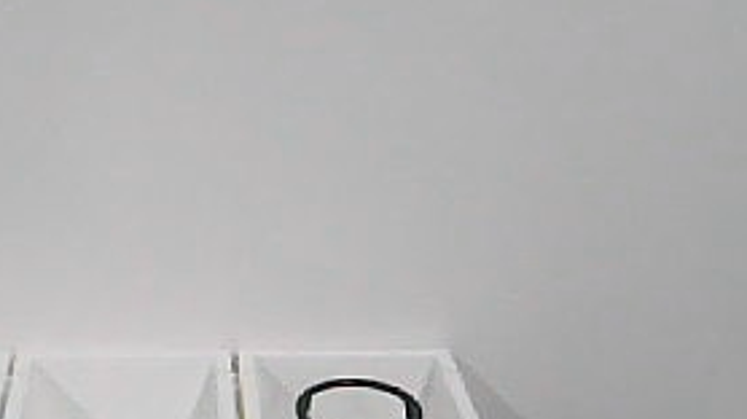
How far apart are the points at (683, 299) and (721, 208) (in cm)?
7.0
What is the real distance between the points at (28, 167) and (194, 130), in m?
0.115
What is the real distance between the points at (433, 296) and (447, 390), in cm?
6.7
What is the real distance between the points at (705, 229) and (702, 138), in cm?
6.6
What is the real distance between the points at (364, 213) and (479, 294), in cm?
10.5
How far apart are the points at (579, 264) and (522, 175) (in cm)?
8.1
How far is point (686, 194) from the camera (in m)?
0.922
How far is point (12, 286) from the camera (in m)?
0.934
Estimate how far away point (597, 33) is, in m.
0.872
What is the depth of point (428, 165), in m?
0.899
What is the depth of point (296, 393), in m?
0.953
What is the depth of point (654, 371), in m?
0.975
